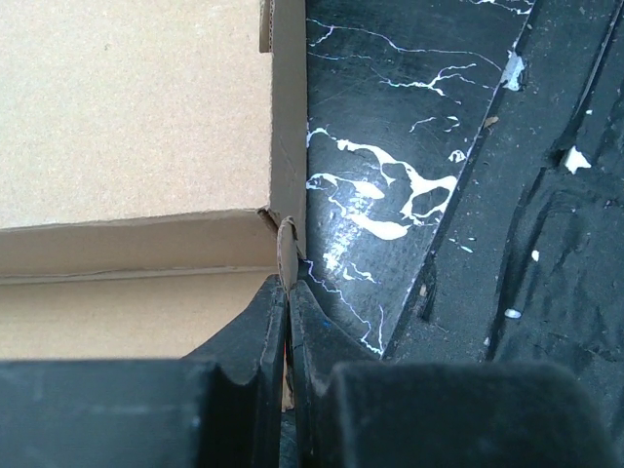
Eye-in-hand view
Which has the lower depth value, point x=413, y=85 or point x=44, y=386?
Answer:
point x=44, y=386
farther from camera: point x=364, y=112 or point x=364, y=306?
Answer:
point x=364, y=112
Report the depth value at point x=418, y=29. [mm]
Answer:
approximately 219 millimetres
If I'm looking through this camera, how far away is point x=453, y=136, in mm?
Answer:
approximately 198 millimetres
